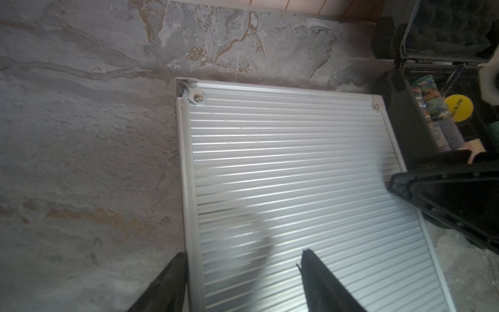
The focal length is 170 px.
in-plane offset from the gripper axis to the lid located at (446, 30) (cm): right 31.4 / up 13.3
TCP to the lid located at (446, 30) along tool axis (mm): 266
